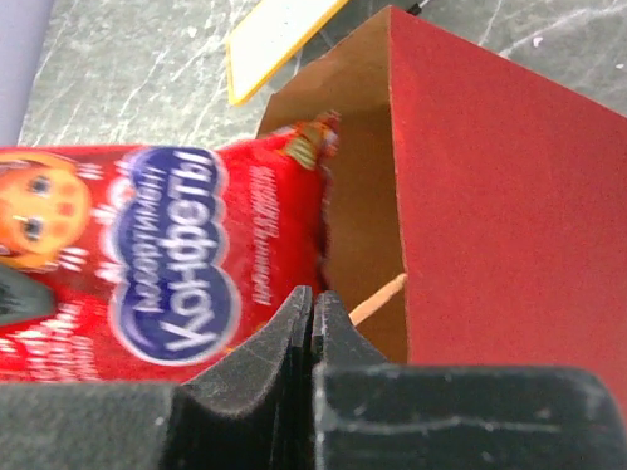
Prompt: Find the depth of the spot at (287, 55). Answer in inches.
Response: 17 inches.

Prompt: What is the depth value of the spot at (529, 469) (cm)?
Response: The camera is 3 centimeters from the spot at (529, 469).

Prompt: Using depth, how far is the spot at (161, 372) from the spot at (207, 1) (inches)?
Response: 22 inches or so.

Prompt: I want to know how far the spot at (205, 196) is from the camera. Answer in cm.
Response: The spot at (205, 196) sits about 26 centimeters away.

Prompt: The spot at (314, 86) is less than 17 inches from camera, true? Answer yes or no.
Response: Yes.

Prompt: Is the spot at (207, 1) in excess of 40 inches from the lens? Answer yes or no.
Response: No.

